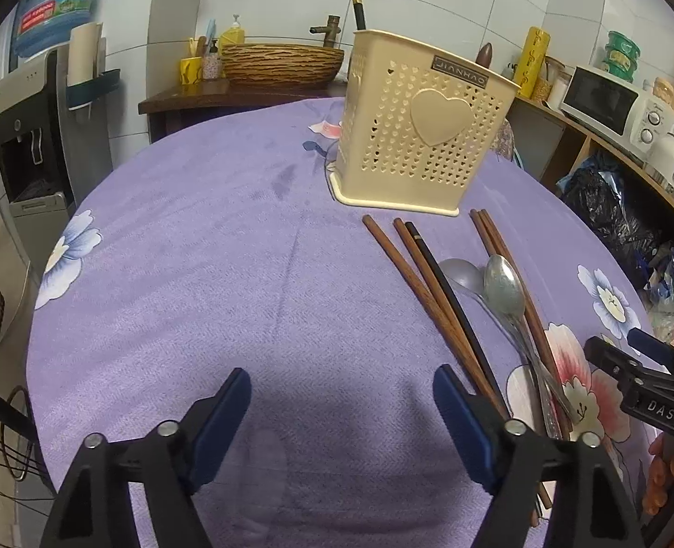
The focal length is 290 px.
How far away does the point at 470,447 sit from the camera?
70 millimetres

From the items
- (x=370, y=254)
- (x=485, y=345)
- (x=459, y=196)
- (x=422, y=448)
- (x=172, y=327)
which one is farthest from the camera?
(x=459, y=196)

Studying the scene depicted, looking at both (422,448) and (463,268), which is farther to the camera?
(463,268)

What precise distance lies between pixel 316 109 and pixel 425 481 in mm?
539

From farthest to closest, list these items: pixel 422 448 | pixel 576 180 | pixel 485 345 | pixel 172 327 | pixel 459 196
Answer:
1. pixel 576 180
2. pixel 459 196
3. pixel 485 345
4. pixel 172 327
5. pixel 422 448

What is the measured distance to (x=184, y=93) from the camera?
63.0 centimetres

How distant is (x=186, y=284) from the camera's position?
0.16 m

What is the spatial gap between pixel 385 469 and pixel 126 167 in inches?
14.88

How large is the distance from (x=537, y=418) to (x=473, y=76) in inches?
9.89

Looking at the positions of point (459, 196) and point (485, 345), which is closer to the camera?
point (485, 345)

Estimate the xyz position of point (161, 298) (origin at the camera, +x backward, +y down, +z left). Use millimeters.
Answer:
(-151, 13, 105)

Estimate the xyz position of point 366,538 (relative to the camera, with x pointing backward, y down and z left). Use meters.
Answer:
(-0.083, 0.111, -0.012)

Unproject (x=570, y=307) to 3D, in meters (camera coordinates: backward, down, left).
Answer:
(-0.217, 0.029, -0.231)

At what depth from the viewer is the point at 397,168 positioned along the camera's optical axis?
9.33 inches

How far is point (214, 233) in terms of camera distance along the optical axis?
198 mm

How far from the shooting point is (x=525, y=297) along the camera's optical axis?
0.19m

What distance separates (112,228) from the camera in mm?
184

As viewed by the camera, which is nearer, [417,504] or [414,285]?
[417,504]

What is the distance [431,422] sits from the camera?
12.8 cm

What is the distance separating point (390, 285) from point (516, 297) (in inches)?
3.88

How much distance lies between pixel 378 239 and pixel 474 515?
0.20 meters

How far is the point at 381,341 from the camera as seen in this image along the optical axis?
6.26 inches

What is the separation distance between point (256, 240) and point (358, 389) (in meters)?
0.12
